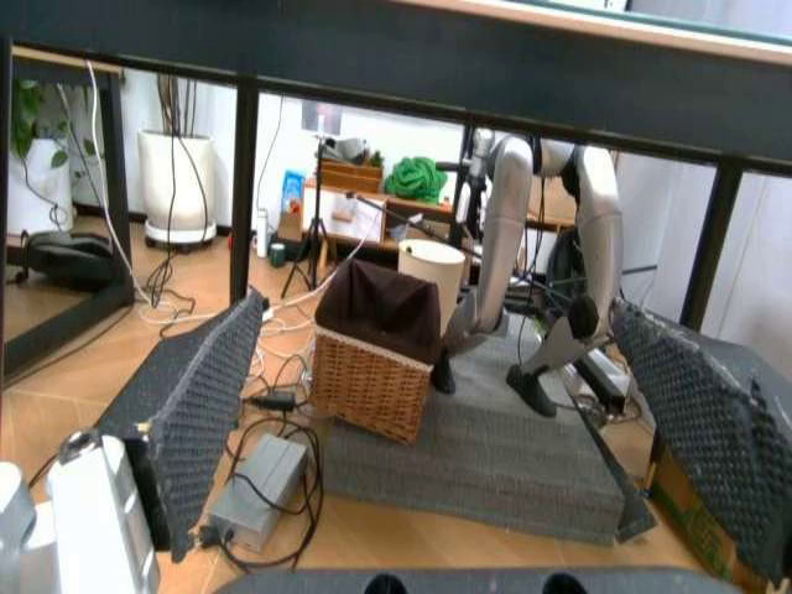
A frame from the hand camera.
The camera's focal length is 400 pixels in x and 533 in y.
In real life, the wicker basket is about 28.9 cm long.
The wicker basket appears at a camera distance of 102.7 cm.
